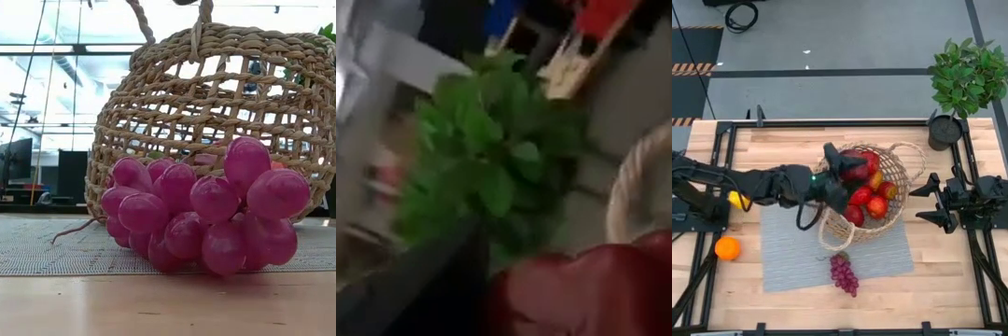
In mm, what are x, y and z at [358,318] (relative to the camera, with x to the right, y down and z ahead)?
(-17, 18, 67)

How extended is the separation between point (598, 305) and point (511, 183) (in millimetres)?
354

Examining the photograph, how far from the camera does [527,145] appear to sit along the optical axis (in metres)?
0.435

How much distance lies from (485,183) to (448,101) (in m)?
0.086

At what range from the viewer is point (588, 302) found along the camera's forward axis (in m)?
0.086

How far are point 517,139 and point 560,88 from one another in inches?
87.43

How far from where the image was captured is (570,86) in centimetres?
252.4

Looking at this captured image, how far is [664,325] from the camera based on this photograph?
81 millimetres

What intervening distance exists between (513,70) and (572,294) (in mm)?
414

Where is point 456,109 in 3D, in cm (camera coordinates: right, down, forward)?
(-3.8, -5.0, 46.4)

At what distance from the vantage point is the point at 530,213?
466 mm

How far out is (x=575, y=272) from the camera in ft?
0.297

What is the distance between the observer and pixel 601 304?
84 mm

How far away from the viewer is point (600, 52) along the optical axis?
7.569 feet

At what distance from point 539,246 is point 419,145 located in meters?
0.140

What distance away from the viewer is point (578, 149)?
1.539 ft

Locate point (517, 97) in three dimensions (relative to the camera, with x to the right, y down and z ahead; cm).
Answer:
(1.3, -5.9, 45.3)
